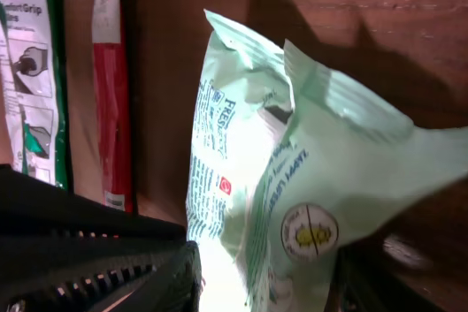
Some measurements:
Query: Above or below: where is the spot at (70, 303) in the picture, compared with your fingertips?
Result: below
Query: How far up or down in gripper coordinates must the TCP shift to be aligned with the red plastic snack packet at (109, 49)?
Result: up 0.061 meters
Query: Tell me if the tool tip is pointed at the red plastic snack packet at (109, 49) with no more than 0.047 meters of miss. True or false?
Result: false
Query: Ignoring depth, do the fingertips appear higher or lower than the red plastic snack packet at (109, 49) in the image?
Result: lower
